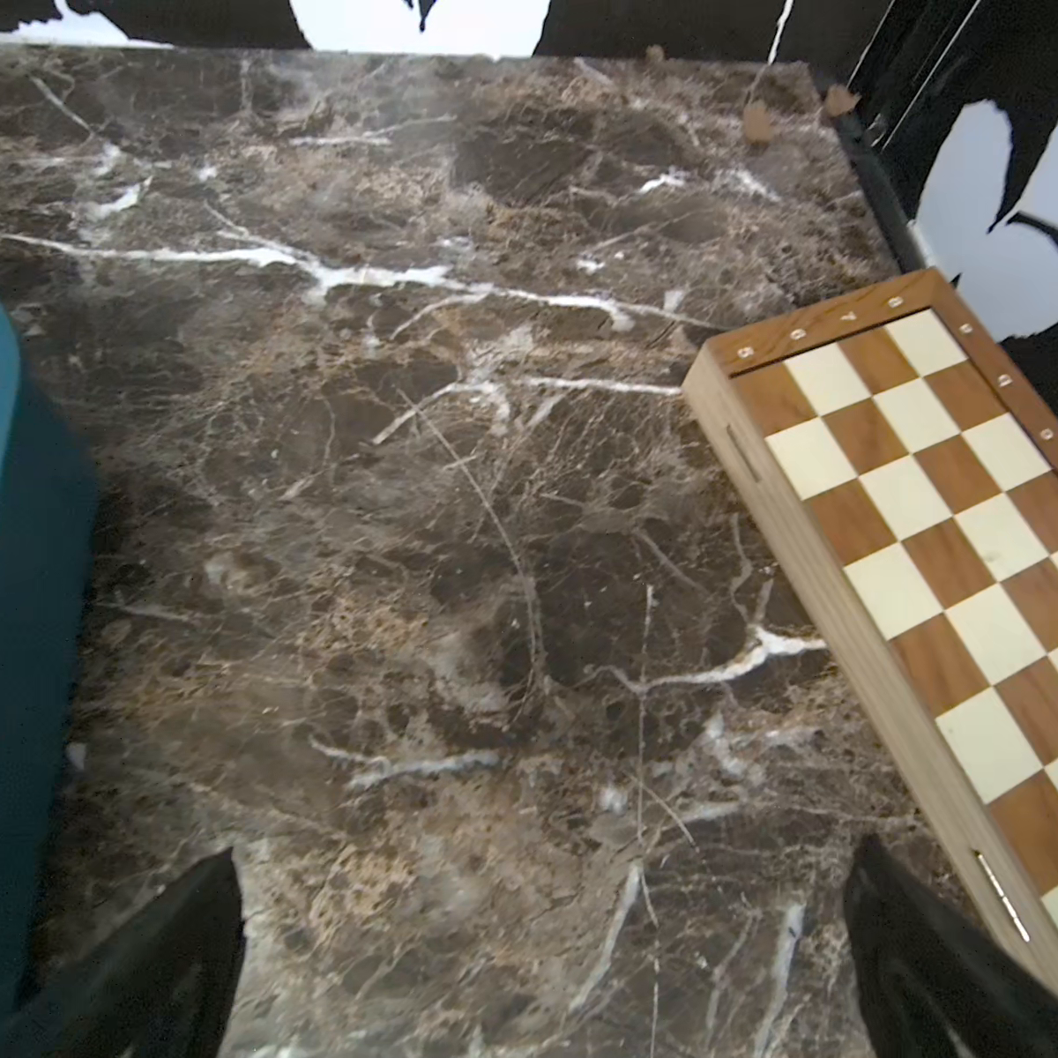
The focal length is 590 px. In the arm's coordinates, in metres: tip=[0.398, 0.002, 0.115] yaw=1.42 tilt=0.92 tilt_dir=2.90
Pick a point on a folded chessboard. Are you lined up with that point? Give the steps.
Folded chessboard: at (1024, 643)
Where the gripper would land, going straight down: (498, 867)
Offset right in the image ≈ 0.175 m
Offset up in the image ≈ 0.065 m
Image right, in the arm's axes = (cos(yaw), sin(yaw)) = (cos(1.42), sin(1.42)) = (0.150, 0.989)
Image up, in the arm's axes = (-sin(yaw), cos(yaw)) = (-0.989, 0.150)
Move = offset right × image right + offset up × image up = 0.175 × (0.150, 0.989) + 0.065 × (-0.989, 0.150) = (-0.038, 0.183) m
Target = tip + move = (0.398, 0.002) + (-0.038, 0.183) = (0.360, 0.185) m
Distance to move = √((-0.038)² + 0.183²) = 0.187 m
Lined up (within 0.02 m)? 0.187 ≥ 0.02, so no
